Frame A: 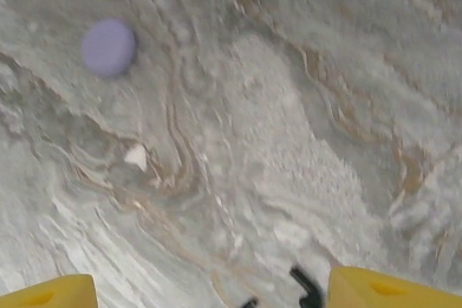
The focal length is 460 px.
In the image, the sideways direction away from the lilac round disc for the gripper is right.
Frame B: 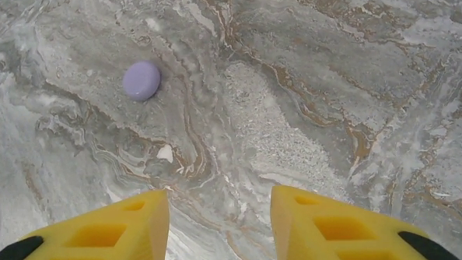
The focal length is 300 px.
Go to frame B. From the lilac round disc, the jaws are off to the right as seen in the photo.
